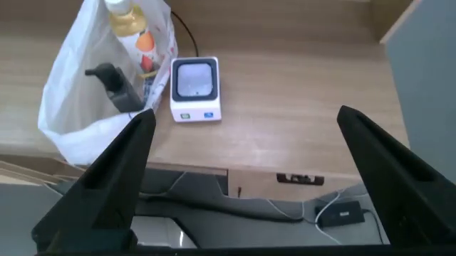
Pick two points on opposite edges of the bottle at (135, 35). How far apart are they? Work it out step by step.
Physical size: about 5.5 cm
Opposite edges: (121, 41), (149, 30)
Size in pixels = sqrt((149 - 121)^2 + (41 - 30)^2) = 30 px
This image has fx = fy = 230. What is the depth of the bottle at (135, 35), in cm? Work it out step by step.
Depth = focal length * physical size / size in pixels = 230 * 5.5 / 30 = 42.2 cm
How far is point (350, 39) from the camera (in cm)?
58.0
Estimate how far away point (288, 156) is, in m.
0.455
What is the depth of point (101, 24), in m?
0.480
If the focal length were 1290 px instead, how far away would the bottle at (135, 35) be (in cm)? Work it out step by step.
Depth = focal length * physical size / size in pixels = 1290 * 5.5 / 30 = 236.5 cm
